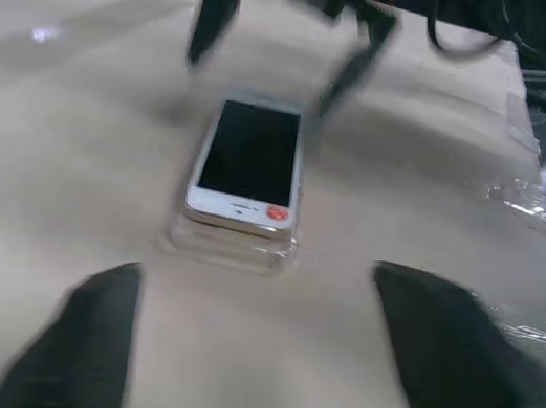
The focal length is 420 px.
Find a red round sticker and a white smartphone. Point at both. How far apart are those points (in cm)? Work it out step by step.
Red round sticker: at (277, 213), depth ≈ 21.3 cm
White smartphone: at (244, 182), depth ≈ 22.3 cm
Difference across the image ≈ 2.4 cm
Depth difference = 22.3 − 21.3 = 1.0 cm
Total distance = √(difference across the image² + depth difference²) = √(2.4² + 1.0²) = 2.6 cm
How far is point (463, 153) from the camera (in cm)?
30.5
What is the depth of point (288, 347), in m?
0.156
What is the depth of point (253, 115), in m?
0.269
